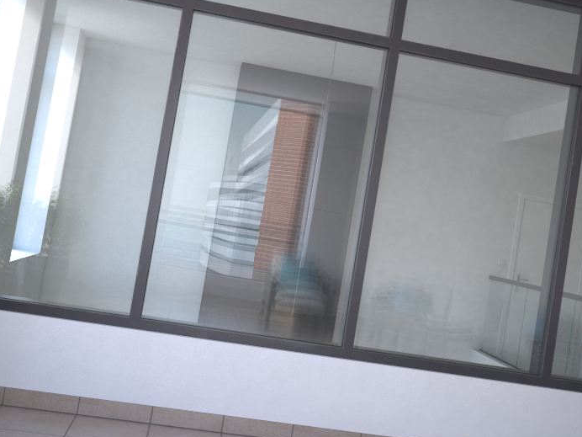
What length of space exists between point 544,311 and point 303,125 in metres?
1.86

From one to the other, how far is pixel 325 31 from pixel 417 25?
57 cm

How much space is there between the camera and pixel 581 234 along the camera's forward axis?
459cm

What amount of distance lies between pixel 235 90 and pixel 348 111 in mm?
680

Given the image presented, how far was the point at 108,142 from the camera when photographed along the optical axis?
4.21 metres

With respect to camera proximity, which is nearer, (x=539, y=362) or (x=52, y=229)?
(x=52, y=229)

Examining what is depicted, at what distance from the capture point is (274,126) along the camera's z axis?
14.2ft

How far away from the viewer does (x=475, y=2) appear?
4.49 m

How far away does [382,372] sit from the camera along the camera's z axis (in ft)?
14.3

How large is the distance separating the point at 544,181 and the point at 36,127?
3.01 meters

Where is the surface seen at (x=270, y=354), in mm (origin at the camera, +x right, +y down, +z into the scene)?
(-117, 769, 4278)

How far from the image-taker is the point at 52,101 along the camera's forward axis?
417 cm

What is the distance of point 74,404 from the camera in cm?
414

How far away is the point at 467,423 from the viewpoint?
4430 mm

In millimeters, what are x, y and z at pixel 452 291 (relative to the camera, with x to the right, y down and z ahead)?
(965, 437, 4482)

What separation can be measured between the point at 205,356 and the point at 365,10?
87.4 inches

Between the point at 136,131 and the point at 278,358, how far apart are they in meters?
1.52

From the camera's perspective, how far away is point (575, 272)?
4.58 m

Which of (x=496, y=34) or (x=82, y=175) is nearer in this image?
(x=82, y=175)

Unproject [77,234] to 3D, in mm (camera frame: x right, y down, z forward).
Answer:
(-1196, 89, 4195)
